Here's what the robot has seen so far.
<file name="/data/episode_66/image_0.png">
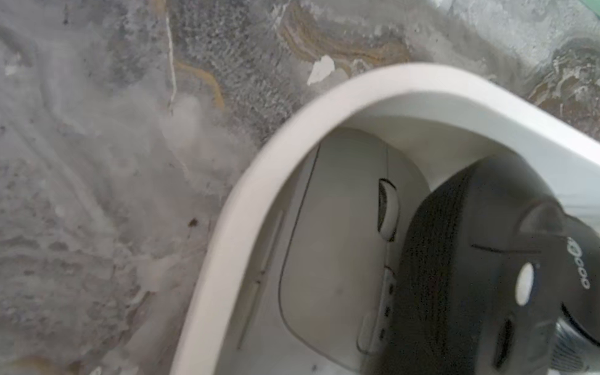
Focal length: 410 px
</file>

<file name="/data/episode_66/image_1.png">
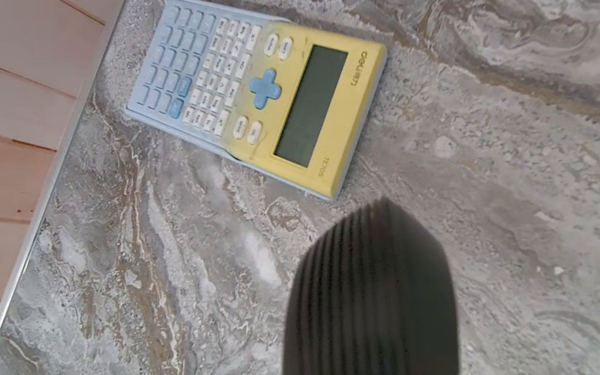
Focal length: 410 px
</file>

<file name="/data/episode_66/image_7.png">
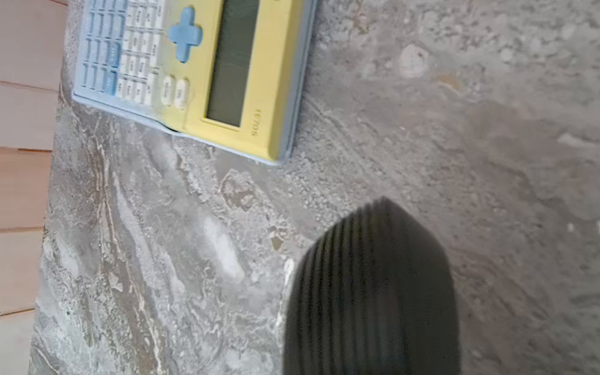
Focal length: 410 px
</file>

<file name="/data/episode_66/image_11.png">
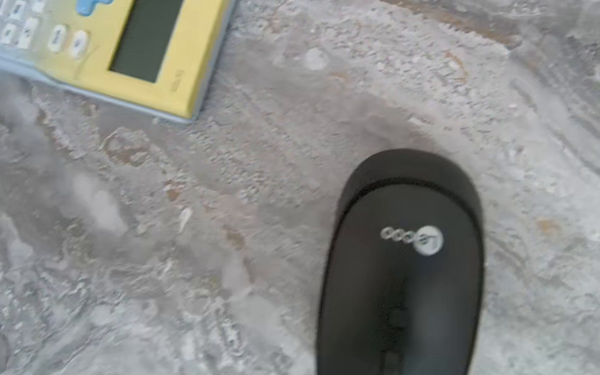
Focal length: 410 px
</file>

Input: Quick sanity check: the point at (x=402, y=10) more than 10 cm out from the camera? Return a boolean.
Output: true
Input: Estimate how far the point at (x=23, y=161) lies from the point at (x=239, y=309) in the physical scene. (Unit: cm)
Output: about 11.8 cm
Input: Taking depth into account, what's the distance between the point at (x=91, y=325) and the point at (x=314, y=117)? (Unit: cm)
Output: about 12.4 cm
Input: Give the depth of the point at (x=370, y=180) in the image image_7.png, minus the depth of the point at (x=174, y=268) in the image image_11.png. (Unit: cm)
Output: -4.9 cm
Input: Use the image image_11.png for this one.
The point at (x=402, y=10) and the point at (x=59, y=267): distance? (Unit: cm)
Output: about 18.4 cm
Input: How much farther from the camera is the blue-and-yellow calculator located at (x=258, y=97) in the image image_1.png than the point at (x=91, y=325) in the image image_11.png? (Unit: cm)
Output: 3.5 cm
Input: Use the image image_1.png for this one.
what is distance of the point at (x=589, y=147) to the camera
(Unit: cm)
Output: about 15.9 cm
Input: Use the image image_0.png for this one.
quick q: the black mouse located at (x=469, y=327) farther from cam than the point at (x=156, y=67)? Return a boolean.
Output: false
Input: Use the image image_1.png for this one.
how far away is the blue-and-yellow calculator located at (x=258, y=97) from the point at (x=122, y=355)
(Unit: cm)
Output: about 16.9 cm
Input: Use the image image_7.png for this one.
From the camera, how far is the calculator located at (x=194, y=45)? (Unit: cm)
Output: about 17.3 cm
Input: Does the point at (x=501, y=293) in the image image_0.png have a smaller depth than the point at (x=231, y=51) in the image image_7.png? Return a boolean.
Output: true
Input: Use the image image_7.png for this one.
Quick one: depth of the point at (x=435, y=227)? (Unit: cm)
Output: about 12.3 cm
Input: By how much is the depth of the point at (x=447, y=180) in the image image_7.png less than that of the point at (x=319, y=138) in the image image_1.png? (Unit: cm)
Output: 8.7 cm
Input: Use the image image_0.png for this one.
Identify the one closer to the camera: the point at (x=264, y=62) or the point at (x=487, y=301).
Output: the point at (x=487, y=301)
